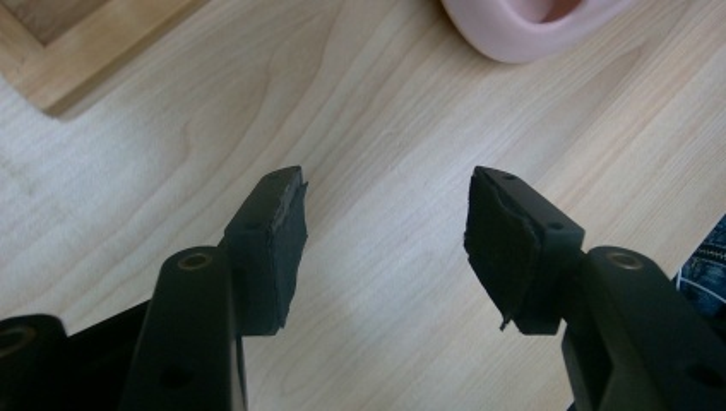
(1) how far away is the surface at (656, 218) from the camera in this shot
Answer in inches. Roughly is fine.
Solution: Roughly 9 inches from the viewpoint.
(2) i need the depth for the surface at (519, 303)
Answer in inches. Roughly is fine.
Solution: Its depth is about 3 inches.
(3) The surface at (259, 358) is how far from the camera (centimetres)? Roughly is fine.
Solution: That's 18 centimetres.
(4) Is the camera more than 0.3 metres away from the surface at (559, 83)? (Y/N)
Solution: N
